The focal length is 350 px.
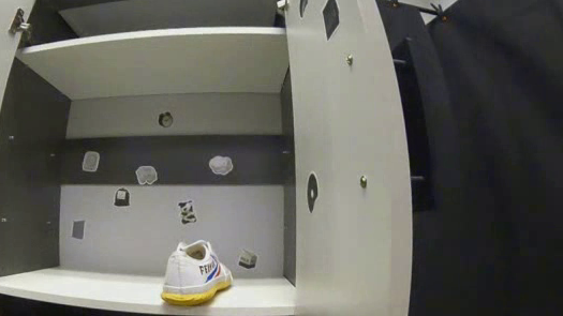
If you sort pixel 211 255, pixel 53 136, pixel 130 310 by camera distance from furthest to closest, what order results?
pixel 53 136 > pixel 211 255 > pixel 130 310

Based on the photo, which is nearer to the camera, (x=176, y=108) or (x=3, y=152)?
(x=3, y=152)

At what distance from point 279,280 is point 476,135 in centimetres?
77.9

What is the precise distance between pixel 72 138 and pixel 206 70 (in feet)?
1.197

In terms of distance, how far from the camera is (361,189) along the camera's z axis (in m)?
0.228

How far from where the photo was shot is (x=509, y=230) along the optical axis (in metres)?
0.763

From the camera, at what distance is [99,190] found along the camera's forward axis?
66.5cm

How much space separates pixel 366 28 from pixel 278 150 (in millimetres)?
538

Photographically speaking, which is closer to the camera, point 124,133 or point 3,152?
point 3,152

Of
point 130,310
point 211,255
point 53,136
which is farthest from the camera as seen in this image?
point 53,136

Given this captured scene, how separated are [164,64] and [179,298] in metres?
0.469

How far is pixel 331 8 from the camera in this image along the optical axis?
28.3cm

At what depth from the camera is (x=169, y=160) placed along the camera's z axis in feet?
2.314

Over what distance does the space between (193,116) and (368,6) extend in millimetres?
578

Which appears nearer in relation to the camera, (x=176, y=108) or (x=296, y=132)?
(x=296, y=132)

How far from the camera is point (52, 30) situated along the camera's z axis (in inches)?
22.04

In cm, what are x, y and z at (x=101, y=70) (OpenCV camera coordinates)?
(-34.4, -20.6, 58.6)

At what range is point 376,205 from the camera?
20.4 cm

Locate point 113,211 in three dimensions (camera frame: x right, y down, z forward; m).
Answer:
(-0.357, 0.127, 0.659)

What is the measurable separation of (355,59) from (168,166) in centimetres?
55.7

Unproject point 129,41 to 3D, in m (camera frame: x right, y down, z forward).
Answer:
(-0.243, -0.228, 0.501)

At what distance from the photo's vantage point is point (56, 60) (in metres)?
0.512

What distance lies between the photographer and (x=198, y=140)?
725 millimetres
